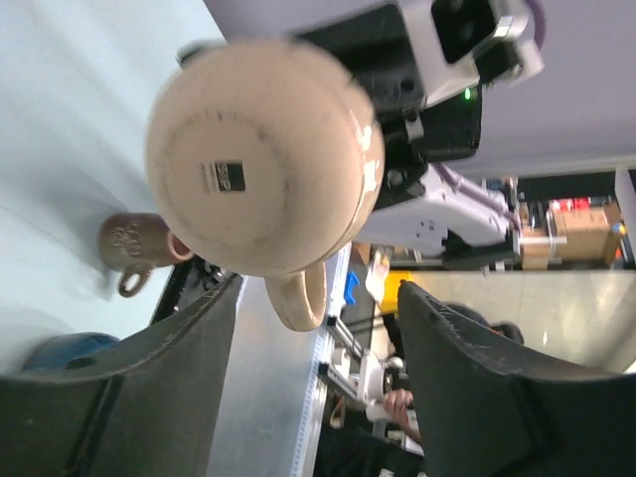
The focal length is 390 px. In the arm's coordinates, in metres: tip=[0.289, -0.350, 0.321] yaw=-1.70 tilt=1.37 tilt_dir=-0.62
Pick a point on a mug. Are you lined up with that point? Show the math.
Mug: at (137, 243)
Spot straight below the gripper: left of the picture
Error right in the picture ~ 0.145 m
Error up in the picture ~ 0.055 m
Picture right, in the arm's axes = (cos(yaw), sin(yaw)) = (cos(-1.70), sin(-1.70)) = (-0.129, -0.992)
Picture up, in the arm's axes = (-sin(yaw), cos(yaw)) = (0.992, -0.129)
Move = error right * picture right + error up * picture up = 0.145 * (-0.129, -0.992) + 0.055 * (0.992, -0.129) = (0.036, -0.151) m
Target = tip + move = (0.289, -0.350) + (0.036, -0.151) = (0.325, -0.501) m
Length of the move = sqrt(0.036**2 + (-0.151)**2) = 0.155 m
Lined up (within 0.02 m)? 0.155 >= 0.02, so no
